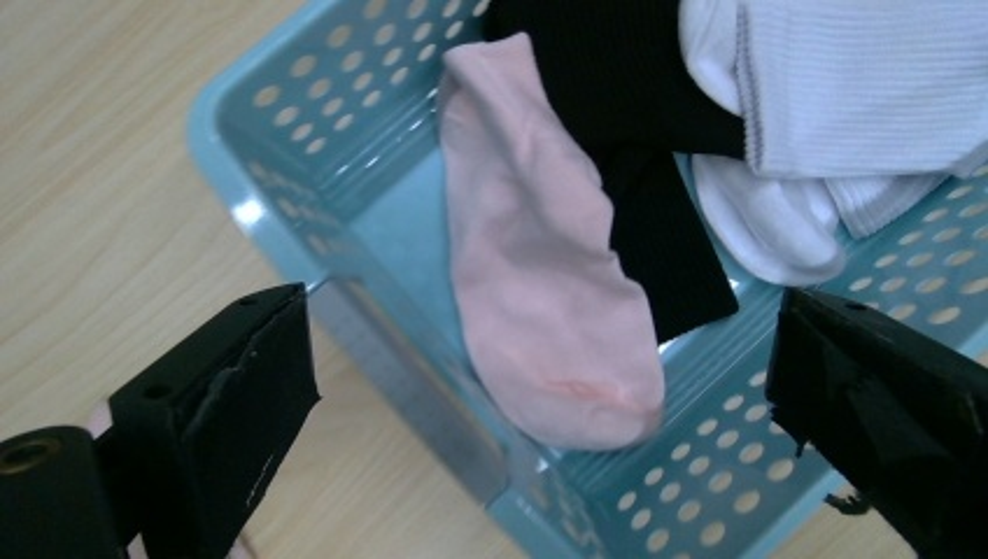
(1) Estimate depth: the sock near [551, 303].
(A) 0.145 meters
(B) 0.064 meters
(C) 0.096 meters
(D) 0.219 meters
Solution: D
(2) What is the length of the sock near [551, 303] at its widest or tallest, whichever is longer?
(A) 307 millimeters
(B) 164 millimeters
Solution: B
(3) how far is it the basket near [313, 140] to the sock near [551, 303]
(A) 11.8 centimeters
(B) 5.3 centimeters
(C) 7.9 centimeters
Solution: A
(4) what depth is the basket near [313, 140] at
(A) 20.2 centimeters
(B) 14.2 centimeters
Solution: A
